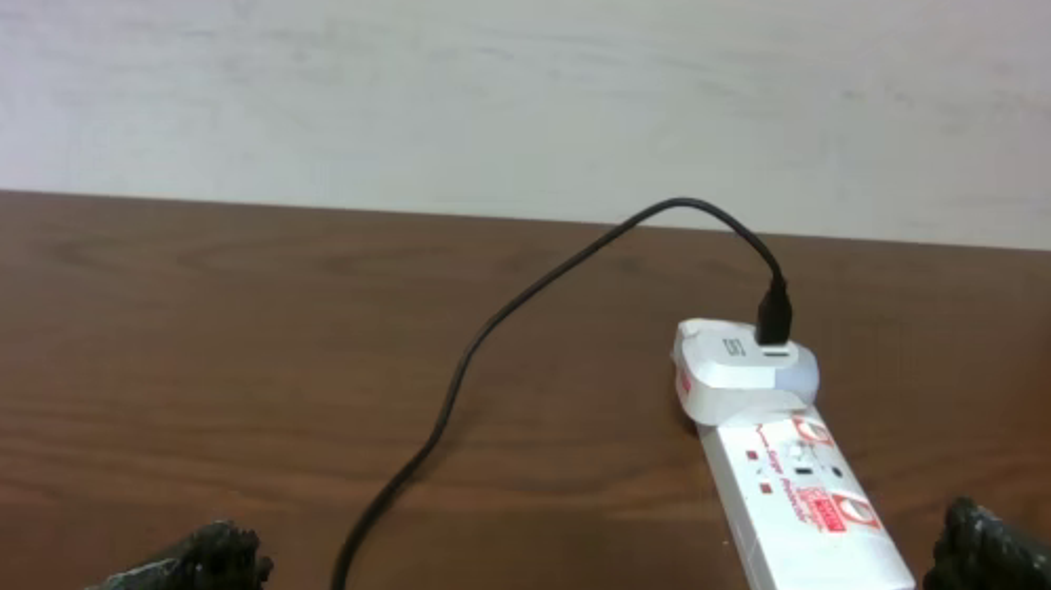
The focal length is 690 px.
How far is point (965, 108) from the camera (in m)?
0.594
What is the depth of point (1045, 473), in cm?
37.2
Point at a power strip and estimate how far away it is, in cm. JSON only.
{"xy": [826, 572], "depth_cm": 27.2}
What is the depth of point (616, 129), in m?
0.585
